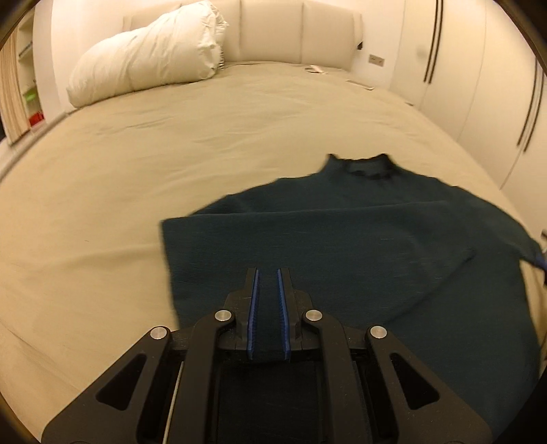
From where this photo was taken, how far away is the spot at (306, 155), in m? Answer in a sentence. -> It's about 0.279 m away.
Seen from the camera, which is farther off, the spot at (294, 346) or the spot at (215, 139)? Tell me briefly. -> the spot at (215, 139)
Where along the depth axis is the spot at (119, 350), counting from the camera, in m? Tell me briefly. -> Roughly 0.104 m.
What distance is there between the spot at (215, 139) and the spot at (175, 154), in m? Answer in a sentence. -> It's about 0.068 m.
